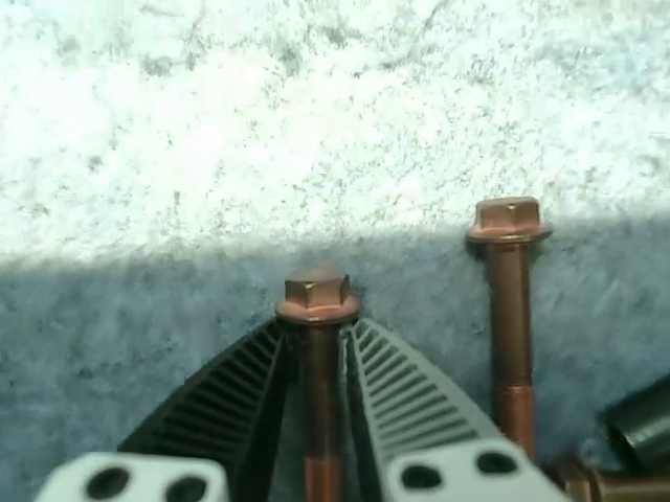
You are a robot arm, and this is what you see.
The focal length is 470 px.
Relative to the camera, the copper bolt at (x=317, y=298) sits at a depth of 4.5 inches.
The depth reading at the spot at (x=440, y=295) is 5.1 inches.
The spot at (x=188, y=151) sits 5.0 inches from the camera.
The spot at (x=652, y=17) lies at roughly 4.9 inches from the camera.
